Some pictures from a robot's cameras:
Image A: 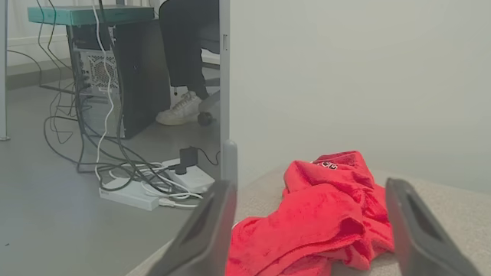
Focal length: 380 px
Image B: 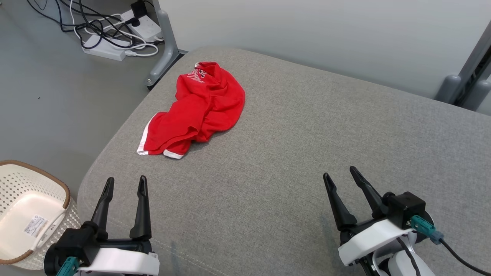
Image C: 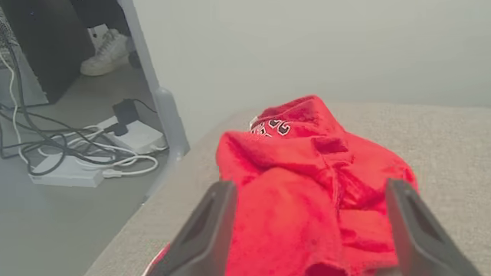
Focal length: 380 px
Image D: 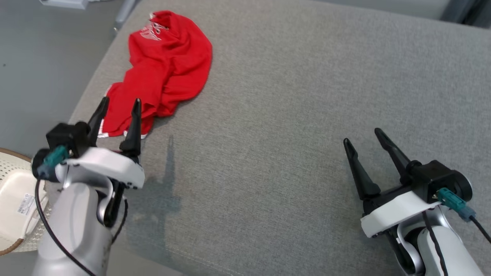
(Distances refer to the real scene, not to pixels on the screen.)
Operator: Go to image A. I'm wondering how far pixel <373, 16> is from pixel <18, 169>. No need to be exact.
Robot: In the real scene, pixel <18, 169> and pixel <373, 16> are separated by 132 centimeters, point to point.
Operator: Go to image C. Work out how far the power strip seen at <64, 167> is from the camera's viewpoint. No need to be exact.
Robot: The z-distance from the camera to the power strip seen at <64, 167> is 112 centimeters.
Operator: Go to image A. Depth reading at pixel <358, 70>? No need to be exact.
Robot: Pixel <358, 70> lies at roughly 79 centimeters from the camera.
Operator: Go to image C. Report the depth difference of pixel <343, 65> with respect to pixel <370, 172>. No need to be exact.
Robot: Pixel <343, 65> sits deeper in the scene than pixel <370, 172>, by 41 centimeters.
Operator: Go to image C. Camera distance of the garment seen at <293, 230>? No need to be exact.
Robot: The depth of the garment seen at <293, 230> is 20 centimeters.
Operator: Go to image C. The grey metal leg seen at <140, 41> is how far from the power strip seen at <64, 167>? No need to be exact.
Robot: Straight-line distance, the power strip seen at <64, 167> to the grey metal leg seen at <140, 41>: 50 centimeters.
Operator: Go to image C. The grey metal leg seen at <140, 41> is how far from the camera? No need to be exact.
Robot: Relative to the camera, the grey metal leg seen at <140, 41> sits at a depth of 81 centimeters.
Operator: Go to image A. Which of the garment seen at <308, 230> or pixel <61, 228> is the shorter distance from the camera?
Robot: Of the garment seen at <308, 230> and pixel <61, 228>, the lower depth value goes to the garment seen at <308, 230>.
